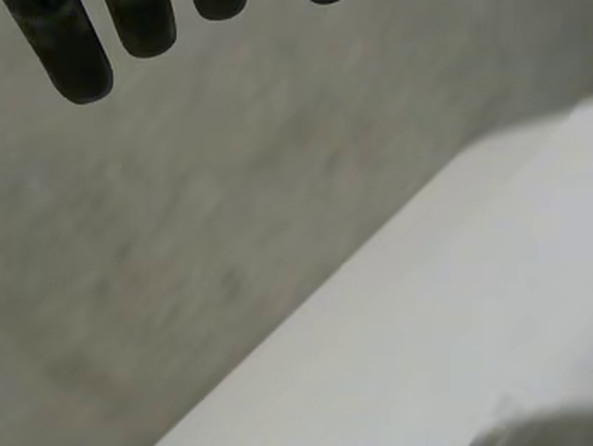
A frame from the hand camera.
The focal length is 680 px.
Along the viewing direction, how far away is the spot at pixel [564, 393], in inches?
14.6in
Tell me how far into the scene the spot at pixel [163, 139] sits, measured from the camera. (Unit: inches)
27.9in
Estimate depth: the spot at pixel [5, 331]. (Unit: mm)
602mm
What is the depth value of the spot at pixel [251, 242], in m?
0.750m
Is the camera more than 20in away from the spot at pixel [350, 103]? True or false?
true
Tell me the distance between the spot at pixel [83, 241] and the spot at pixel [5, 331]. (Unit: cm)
10.5cm
